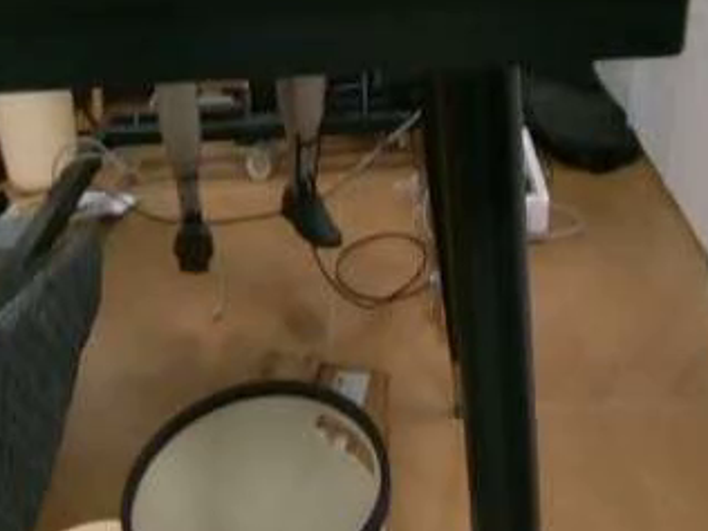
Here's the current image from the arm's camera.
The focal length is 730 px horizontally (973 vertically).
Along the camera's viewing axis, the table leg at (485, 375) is 0.46 m out.
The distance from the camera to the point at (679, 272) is 1.67 m.
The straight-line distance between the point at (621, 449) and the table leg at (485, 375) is 0.92 m.
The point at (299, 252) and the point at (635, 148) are 0.99 m apart.
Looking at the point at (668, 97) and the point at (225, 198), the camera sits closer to the point at (668, 97).
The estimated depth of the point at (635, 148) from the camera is 2.07 m.
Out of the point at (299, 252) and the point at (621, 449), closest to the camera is the point at (621, 449).
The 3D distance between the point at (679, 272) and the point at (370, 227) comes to 0.75 m.
